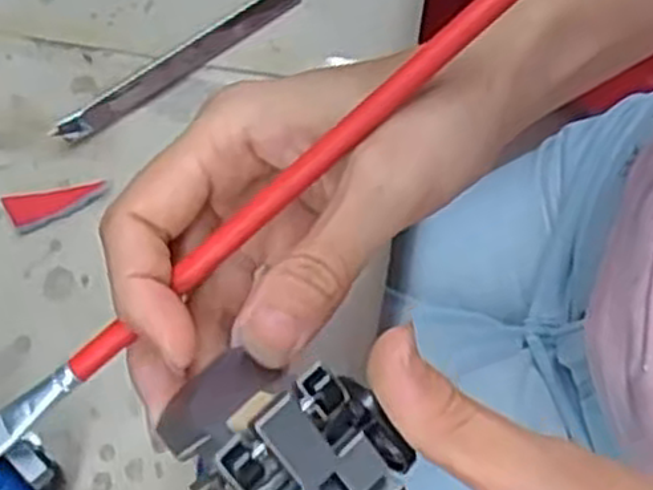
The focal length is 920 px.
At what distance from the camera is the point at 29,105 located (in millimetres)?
405

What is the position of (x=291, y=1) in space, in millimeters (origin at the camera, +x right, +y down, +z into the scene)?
(-16, -110, 418)

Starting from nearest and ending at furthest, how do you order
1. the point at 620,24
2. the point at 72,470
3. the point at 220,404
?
the point at 220,404, the point at 620,24, the point at 72,470

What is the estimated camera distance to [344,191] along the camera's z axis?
0.775 feet

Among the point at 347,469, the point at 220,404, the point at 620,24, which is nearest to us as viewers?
the point at 347,469

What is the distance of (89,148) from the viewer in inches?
15.47

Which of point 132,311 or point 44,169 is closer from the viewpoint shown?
point 132,311

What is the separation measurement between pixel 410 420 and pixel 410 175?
64 millimetres

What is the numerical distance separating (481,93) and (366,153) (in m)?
0.040

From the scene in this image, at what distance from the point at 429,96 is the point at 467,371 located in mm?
278

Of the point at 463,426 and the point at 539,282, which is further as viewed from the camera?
the point at 539,282

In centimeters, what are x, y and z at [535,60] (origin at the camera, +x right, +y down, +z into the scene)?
(6.2, -5.5, 27.2)

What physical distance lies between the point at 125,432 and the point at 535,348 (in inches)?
9.60

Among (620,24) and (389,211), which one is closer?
(389,211)

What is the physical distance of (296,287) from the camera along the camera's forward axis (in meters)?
0.235

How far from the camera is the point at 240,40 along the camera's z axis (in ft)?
1.354

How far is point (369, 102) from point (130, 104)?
0.611 ft

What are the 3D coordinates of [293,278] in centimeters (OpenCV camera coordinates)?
(-0.8, 0.8, 23.5)

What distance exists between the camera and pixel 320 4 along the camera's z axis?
0.425 m

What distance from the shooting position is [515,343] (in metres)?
0.511

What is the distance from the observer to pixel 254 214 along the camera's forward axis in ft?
0.797

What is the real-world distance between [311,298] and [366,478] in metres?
0.050

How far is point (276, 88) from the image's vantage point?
0.250 m
